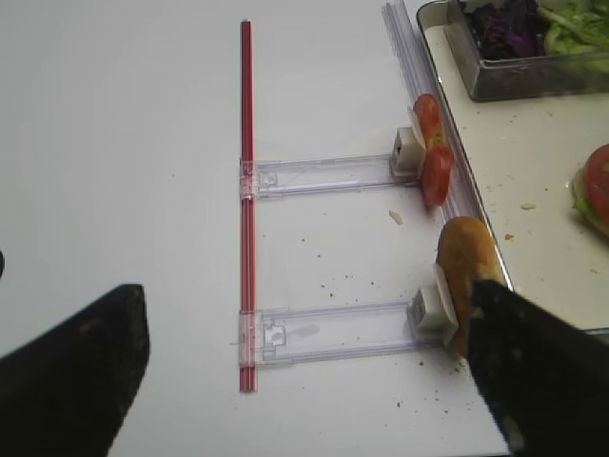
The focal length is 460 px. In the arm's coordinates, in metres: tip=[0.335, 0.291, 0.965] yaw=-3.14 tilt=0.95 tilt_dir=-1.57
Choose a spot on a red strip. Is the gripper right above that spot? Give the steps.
Red strip: at (248, 280)
Spot straight below the gripper: (304, 433)
Error right in the image ≈ -0.042 m
Error up in the image ≈ 0.104 m
Image right, in the arm's axes = (cos(yaw), sin(yaw)) = (cos(-3.14), sin(-3.14)) = (-1.000, -0.002)
Image up, in the arm's axes = (-sin(yaw), cos(yaw)) = (0.002, -1.000)
Move = error right × image right + error up × image up = -0.042 × (-1.000, -0.002) + 0.104 × (0.002, -1.000) = (0.042, -0.104) m
Goal = tip + move = (0.335, 0.291) + (0.042, -0.104) = (0.377, 0.187) m
Length of the move = √(0.042² + (-0.104)²) = 0.112 m
Lined up (within 0.02 m)? 0.112 ≥ 0.02, so no
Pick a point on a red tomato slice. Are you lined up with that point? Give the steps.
Red tomato slice: at (439, 159)
Spot straight below the gripper: (304, 433)
Error right in the image ≈ 0.099 m
Error up in the image ≈ 0.173 m
Image right, in the arm's axes = (cos(yaw), sin(yaw)) = (cos(-3.14), sin(-3.14)) = (-1.000, -0.002)
Image up, in the arm's axes = (-sin(yaw), cos(yaw)) = (0.002, -1.000)
Move = error right × image right + error up × image up = 0.099 × (-1.000, -0.002) + 0.173 × (0.002, -1.000) = (-0.099, -0.173) m
Goal = tip + move = (0.335, 0.291) + (-0.099, -0.173) = (0.236, 0.118) m
Length of the move = √((-0.099)² + (-0.173)²) = 0.199 m
Lined up (within 0.02 m)? 0.199 ≥ 0.02, so no
